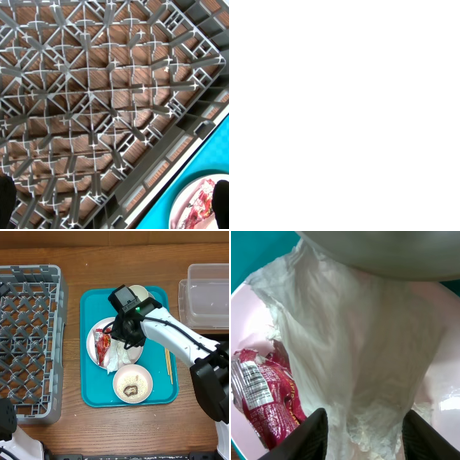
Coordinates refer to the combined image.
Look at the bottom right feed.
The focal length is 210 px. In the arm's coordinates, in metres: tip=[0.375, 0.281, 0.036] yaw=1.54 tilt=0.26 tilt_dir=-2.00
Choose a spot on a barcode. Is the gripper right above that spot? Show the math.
Barcode: at (247, 378)
Where the gripper would land: (372, 397)
Error right in the picture: about -0.086 m
Error up in the picture: about -0.003 m
Picture right, in the arm's axes = (cos(yaw), sin(yaw)) = (cos(1.54), sin(1.54)) = (0.031, 1.000)
Picture up, in the arm's axes = (-sin(yaw), cos(yaw)) = (-1.000, 0.031)
Move = error right * picture right + error up * picture up = -0.086 * (0.031, 1.000) + (-0.003) * (-1.000, 0.031) = (0.000, -0.086) m
New position = tip + move = (0.375, 0.281) + (0.000, -0.086) = (0.375, 0.195) m
Length of the move = sqrt(0.000^2 + (-0.086)^2) = 0.086 m
Lined up (within 0.02 m)? 0.086 >= 0.02, so no
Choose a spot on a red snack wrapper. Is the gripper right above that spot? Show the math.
Red snack wrapper: at (263, 402)
Where the gripper would land: (372, 397)
Error right in the picture: about -0.076 m
Error up in the picture: about -0.020 m
Picture right, in the arm's axes = (cos(yaw), sin(yaw)) = (cos(1.54), sin(1.54)) = (0.031, 1.000)
Picture up, in the arm's axes = (-sin(yaw), cos(yaw)) = (-1.000, 0.031)
Move = error right * picture right + error up * picture up = -0.076 * (0.031, 1.000) + (-0.020) * (-1.000, 0.031) = (0.018, -0.077) m
New position = tip + move = (0.375, 0.281) + (0.018, -0.077) = (0.393, 0.204) m
Length of the move = sqrt(0.018^2 + (-0.077)^2) = 0.079 m
Lined up (within 0.02 m)? 0.079 >= 0.02, so no
